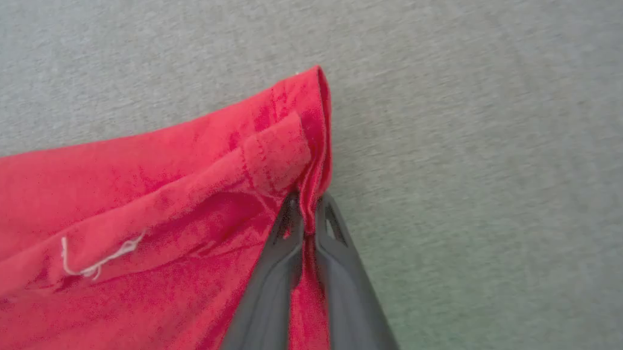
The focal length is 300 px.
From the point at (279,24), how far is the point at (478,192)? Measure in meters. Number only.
0.119
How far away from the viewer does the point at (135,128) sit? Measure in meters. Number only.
0.139
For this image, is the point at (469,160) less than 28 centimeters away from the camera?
Yes.
